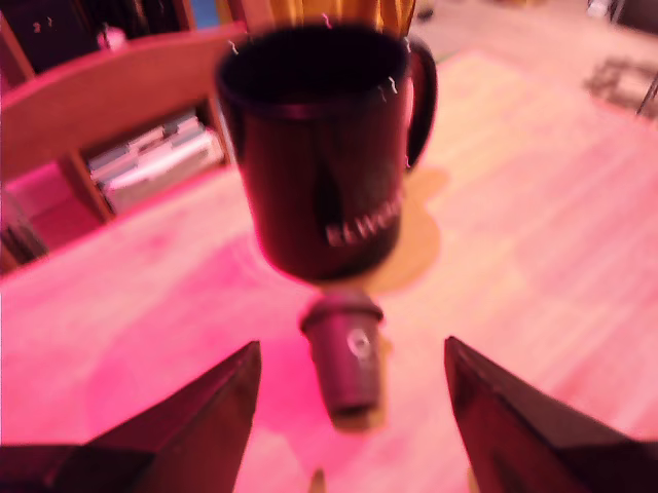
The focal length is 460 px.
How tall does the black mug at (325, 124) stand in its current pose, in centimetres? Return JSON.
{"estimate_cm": 9.6}

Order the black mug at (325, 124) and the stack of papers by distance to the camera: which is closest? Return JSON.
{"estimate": "black mug"}

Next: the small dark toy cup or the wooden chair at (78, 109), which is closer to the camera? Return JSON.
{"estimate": "small dark toy cup"}

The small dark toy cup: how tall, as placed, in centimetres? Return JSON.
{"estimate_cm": 3.9}

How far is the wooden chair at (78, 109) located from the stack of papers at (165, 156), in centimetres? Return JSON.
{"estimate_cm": 93.7}

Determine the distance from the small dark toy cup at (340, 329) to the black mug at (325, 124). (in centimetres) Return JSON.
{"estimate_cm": 7.6}

